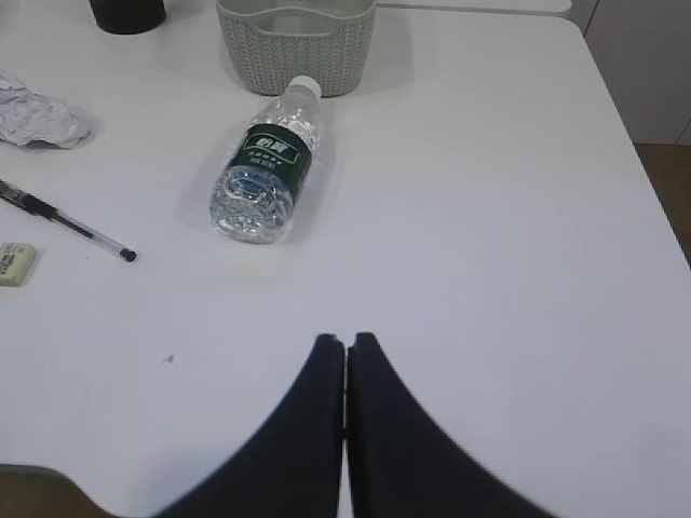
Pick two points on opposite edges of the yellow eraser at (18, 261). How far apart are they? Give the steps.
Actual size: about 3.3 cm
Opposite edges: (18, 243), (18, 286)
Apparent size = 286 - 243 = 43 px
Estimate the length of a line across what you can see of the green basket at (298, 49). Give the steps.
Actual size: about 13.9 cm
Opposite edges: (226, 48), (368, 48)
Apparent size = 368 - 226 = 142 px
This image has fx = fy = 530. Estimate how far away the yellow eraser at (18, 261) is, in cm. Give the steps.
Distance from the camera = focal length * actual size / apparent size = 530 * 3.3 / 43 = 40.7 cm
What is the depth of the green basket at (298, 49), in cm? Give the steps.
Distance from the camera = focal length * actual size / apparent size = 530 * 13.9 / 142 = 51.9 cm
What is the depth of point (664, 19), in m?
1.253
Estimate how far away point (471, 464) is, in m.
0.071
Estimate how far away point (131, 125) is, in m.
0.512
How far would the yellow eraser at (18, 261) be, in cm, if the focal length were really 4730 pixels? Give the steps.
Distance from the camera = focal length * actual size / apparent size = 4730 * 3.3 / 43 = 363.0 cm
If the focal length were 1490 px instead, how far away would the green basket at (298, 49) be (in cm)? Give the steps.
Distance from the camera = focal length * actual size / apparent size = 1490 * 13.9 / 142 = 145.9 cm
